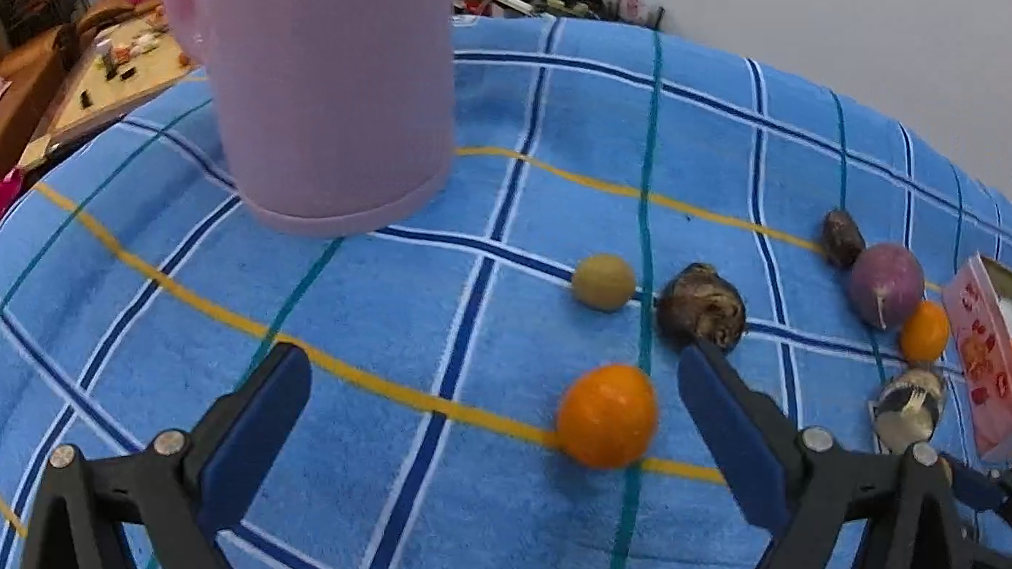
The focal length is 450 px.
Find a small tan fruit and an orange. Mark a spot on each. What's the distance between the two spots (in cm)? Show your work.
Small tan fruit: pixel (603, 282), depth: about 18.4 cm
Orange: pixel (607, 417), depth: about 13.1 cm
Offset in the image plane: about 3.8 cm
Depth offset = 18.4 - 13.1 = 5.3 cm
Total distance = sqrt(offset in the image plane^2 + depth offset^2) = sqrt(3.8^2 + 5.3^2) = 6.5 cm
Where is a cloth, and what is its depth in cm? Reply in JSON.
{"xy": [434, 523], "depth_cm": 12.2}
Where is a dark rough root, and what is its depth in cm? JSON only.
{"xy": [702, 315], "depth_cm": 16.8}
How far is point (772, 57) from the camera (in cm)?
116.3
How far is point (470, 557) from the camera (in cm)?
11.4
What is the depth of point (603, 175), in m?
0.263
